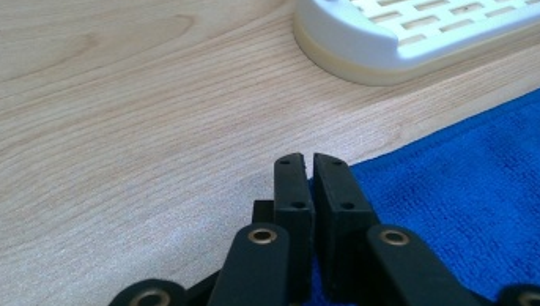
[request] How far into the scene is the spot at pixel [490, 85], counting from the camera?
[a] 15.9cm
[b] 4.9cm
[c] 8.9cm
[reply] a
[request] Could you check which is nearer to the camera, the spot at pixel [16, 303] or the spot at pixel [281, 5]?
[a] the spot at pixel [281, 5]
[b] the spot at pixel [16, 303]
[reply] b
[request] What is the Euclidean distance between the spot at pixel [205, 26] and the spot at pixel [281, 5]?
[a] 1.7cm
[b] 1.1cm
[c] 2.6cm
[d] 4.1cm
[reply] d
[request] Which is more close to camera, the spot at pixel [110, 268] or the spot at pixel [218, 67]?
[a] the spot at pixel [110, 268]
[b] the spot at pixel [218, 67]
[reply] a
[request] depth check: the spot at pixel [332, 16] vs the spot at pixel [205, 26], which is farther
[a] the spot at pixel [332, 16]
[b] the spot at pixel [205, 26]
[reply] b
[request] Between the spot at pixel [110, 268] and the spot at pixel [16, 303], what's the distance?
[a] 4.2cm
[b] 2.4cm
[c] 7.5cm
[reply] b
